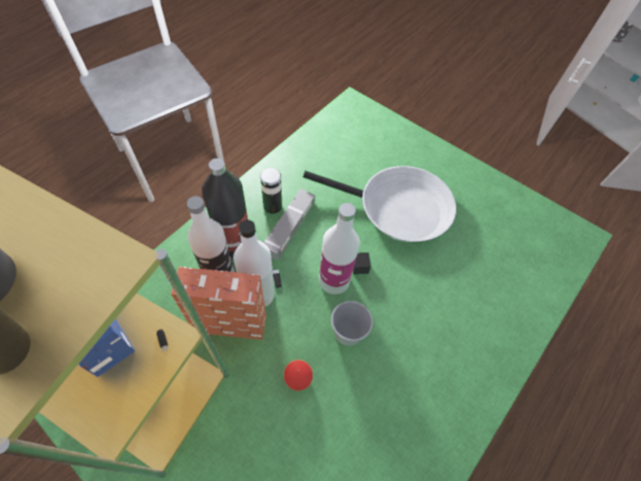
the pan at pixel (x=402, y=202) observed depth ... 119.2 cm
the cube at pixel (x=362, y=264) depth value ... 104.8 cm
proximity winner the spot at pixel (x=601, y=306) vs the box at pixel (x=225, y=302) ... the box at pixel (x=225, y=302)
the box at pixel (x=225, y=302) distance from the cube at pixel (x=362, y=264) ... 37.7 cm
camera-to-spot at pixel (x=282, y=101) distance ... 238.4 cm
